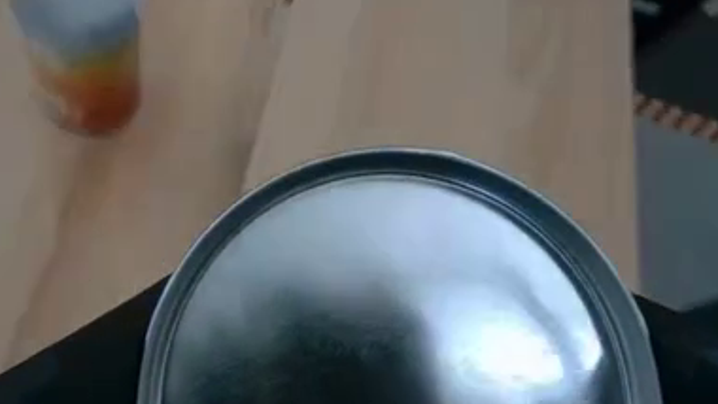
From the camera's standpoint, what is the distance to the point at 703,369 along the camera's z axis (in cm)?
7.3

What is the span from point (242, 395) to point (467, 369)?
0.029 m

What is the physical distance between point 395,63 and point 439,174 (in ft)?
0.779

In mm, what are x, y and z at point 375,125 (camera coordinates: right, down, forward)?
(7, -37, 298)

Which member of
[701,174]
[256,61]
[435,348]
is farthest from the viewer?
[701,174]

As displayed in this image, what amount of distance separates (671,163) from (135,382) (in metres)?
1.761

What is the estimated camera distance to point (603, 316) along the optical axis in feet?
0.274

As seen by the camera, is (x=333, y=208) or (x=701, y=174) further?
(x=701, y=174)

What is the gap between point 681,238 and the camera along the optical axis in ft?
5.027

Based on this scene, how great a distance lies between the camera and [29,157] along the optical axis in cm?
38.7

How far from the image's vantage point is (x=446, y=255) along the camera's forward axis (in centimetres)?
8.4

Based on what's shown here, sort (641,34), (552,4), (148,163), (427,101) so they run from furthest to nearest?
(641,34), (148,163), (552,4), (427,101)

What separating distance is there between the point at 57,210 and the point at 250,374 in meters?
0.353

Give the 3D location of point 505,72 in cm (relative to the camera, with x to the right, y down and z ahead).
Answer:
(7.9, -7.0, 33.6)

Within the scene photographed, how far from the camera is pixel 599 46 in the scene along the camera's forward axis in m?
0.365

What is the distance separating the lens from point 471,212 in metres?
0.087

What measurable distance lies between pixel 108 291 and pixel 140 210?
0.057 metres

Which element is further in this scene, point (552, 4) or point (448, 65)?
point (552, 4)

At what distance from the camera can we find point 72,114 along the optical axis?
0.379 metres

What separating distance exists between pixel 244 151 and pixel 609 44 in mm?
246

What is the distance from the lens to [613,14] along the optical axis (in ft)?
1.243

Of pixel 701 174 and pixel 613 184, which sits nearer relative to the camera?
pixel 613 184

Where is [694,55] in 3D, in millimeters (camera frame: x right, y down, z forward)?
(985, -431, 1828)
